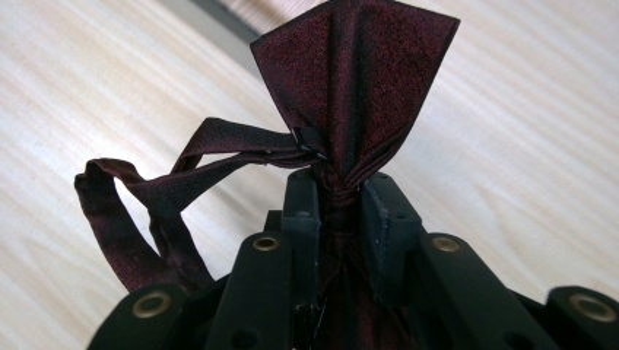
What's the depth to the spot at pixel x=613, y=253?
That's 18.9 centimetres.
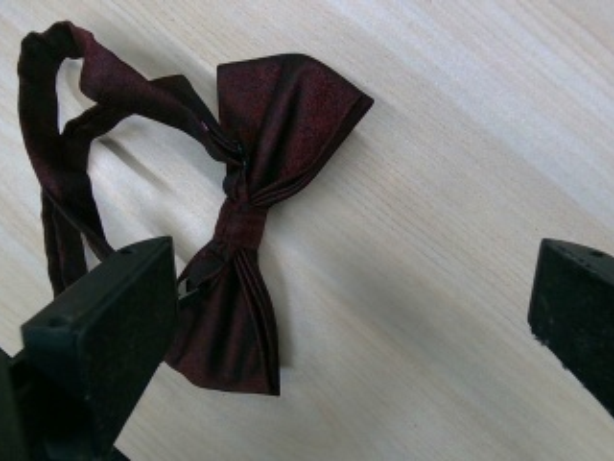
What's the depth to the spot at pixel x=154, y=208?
That's 16.6 centimetres.
